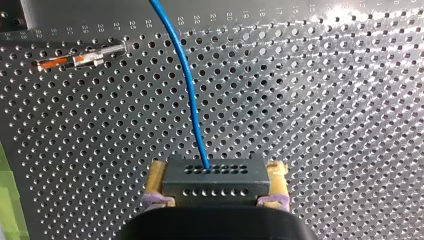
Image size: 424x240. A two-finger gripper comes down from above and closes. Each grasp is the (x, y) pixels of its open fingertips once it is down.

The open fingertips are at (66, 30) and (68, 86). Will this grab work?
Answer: Yes

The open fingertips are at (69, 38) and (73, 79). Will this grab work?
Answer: Yes

